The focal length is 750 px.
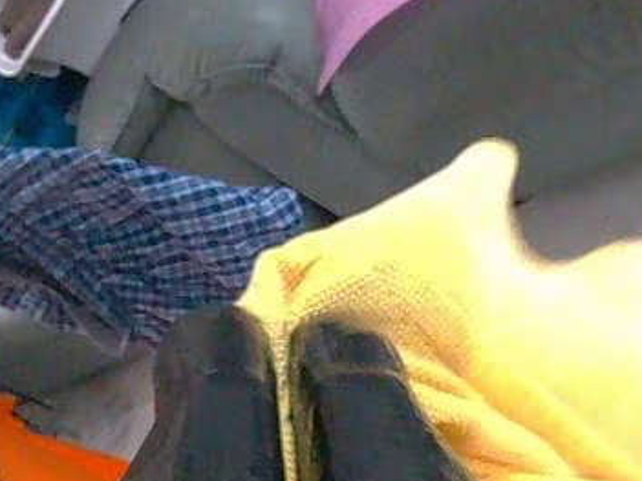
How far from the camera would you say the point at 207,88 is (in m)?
0.98

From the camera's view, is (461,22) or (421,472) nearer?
(421,472)

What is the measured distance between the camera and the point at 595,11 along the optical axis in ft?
2.71

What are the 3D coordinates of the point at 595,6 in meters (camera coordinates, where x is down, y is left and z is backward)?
(-0.238, -0.277, -0.821)

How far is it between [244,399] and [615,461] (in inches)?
2.62

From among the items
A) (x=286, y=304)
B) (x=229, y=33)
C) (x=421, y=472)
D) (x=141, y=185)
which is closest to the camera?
(x=421, y=472)

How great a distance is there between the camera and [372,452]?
0.07 metres

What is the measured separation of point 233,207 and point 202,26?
13.75 inches

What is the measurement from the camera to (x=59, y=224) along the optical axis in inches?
28.71

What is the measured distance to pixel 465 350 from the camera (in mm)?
108

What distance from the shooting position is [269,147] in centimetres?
107.3

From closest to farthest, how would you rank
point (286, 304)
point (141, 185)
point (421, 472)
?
point (421, 472)
point (286, 304)
point (141, 185)

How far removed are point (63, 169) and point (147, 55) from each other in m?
0.39

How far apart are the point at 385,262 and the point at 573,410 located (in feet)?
0.12

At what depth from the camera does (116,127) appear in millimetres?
1062

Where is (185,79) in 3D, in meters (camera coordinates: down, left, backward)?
(-0.212, 0.180, -0.983)

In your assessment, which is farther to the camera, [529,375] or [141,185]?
[141,185]

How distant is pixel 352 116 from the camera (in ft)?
3.19

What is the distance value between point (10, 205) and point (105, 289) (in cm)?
14.0

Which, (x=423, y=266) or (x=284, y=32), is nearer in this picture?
(x=423, y=266)

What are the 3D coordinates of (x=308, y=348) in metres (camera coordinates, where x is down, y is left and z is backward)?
(0.013, 0.002, -0.088)

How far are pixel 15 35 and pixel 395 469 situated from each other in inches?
48.13

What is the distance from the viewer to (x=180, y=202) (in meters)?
0.70
